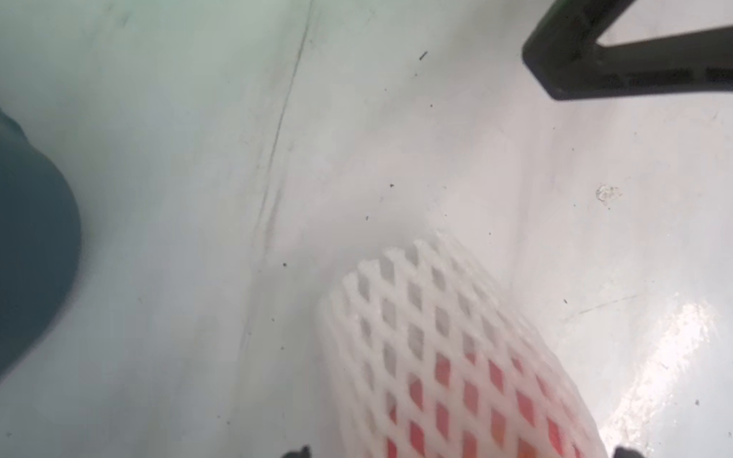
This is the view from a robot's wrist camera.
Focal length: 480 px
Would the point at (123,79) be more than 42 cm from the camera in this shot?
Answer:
no
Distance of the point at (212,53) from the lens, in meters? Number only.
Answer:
0.199
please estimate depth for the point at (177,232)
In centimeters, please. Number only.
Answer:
18.7
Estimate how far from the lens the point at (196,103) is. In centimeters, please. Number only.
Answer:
19.5
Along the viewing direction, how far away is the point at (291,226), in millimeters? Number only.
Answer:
184
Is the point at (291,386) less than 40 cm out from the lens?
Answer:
yes
